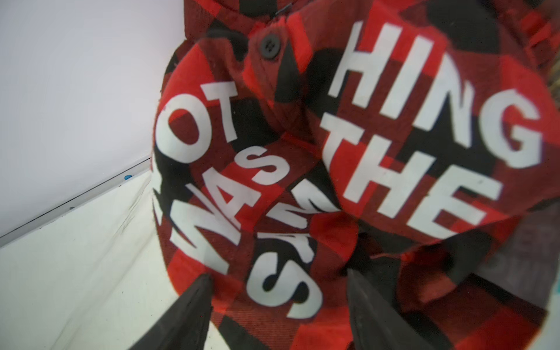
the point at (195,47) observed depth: 0.108 m
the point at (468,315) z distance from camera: 0.121 m
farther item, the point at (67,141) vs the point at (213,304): The point at (67,141)
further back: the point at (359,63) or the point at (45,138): The point at (45,138)
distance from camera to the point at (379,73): 0.094 m
